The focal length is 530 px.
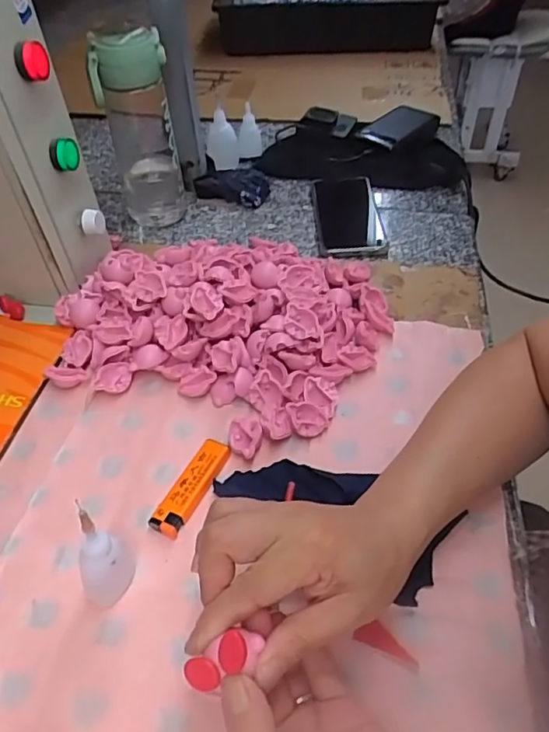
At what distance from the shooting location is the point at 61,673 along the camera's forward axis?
321 mm

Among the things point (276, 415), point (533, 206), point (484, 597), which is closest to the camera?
point (484, 597)

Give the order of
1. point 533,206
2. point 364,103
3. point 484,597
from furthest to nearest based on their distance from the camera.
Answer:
1. point 533,206
2. point 364,103
3. point 484,597

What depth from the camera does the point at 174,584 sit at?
1.174 feet

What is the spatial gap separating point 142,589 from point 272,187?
52.6 centimetres

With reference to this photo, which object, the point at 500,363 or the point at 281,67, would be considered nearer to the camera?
the point at 500,363

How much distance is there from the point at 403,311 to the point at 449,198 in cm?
23.0

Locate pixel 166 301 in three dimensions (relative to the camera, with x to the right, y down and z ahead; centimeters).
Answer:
(-9.7, -5.8, 48.3)

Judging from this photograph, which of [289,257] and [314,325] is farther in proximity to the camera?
[289,257]

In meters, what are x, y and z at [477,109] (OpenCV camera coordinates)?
(0.626, -0.792, 1.653)

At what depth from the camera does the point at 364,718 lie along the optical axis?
26.8 centimetres

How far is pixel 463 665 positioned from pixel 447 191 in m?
0.552

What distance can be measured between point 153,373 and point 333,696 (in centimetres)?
29.5

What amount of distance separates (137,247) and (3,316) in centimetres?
17.1

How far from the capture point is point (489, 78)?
5.173ft

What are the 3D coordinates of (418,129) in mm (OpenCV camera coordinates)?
(201, -329, 744)

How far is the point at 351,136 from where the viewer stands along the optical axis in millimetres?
729

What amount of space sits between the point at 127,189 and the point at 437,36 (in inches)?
25.66

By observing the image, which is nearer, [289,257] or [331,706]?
[331,706]

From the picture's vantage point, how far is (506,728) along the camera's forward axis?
29.8 centimetres

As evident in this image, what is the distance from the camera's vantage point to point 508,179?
6.043 feet

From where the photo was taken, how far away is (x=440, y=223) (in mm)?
636

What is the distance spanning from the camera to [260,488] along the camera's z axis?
0.401 meters
